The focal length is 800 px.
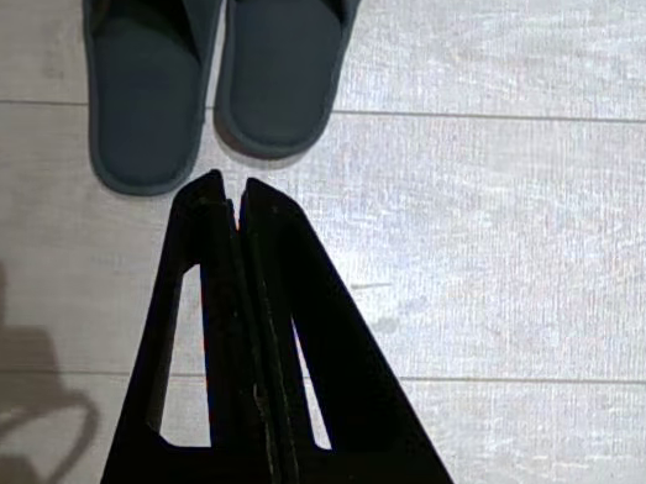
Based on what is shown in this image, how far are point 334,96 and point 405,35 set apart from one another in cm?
7.9

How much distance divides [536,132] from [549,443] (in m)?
0.230

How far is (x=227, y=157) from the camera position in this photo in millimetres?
580

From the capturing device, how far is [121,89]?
1.819 ft

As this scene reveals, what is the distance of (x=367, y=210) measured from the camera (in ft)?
1.980

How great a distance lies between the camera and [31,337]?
0.548 m

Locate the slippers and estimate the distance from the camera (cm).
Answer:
(150, 68), 55.7 cm

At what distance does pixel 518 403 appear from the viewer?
0.622 m

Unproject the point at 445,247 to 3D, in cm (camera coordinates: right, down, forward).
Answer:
(8.6, 0.3, 61.5)

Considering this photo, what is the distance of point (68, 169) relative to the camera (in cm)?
55.8

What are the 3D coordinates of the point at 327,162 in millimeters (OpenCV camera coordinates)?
(1, -59, 599)

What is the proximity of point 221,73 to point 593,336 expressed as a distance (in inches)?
13.27

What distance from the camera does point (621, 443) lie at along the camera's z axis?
0.637 m

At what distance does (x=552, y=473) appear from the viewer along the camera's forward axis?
24.59 inches

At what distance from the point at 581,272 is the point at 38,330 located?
0.403 m
